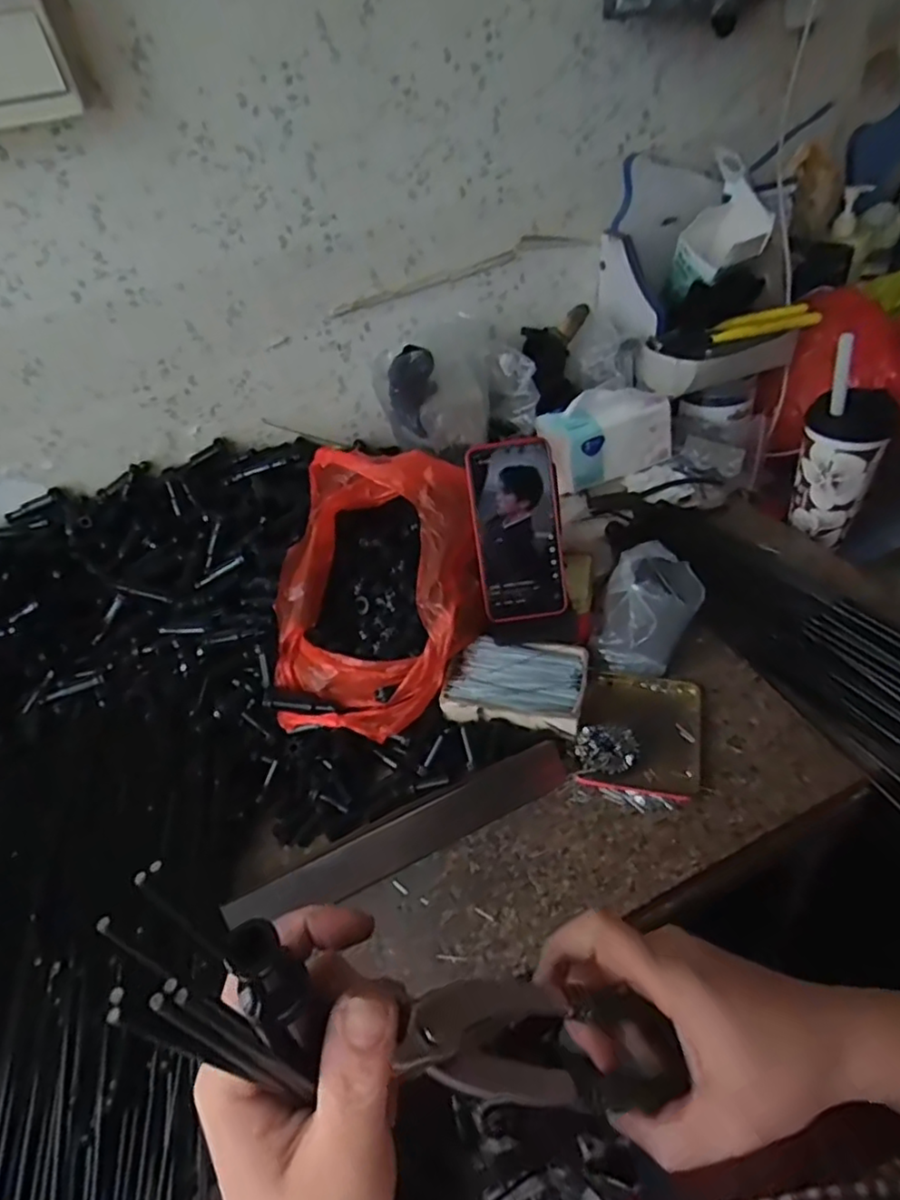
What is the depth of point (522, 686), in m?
0.572
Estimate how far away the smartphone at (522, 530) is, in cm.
58.5
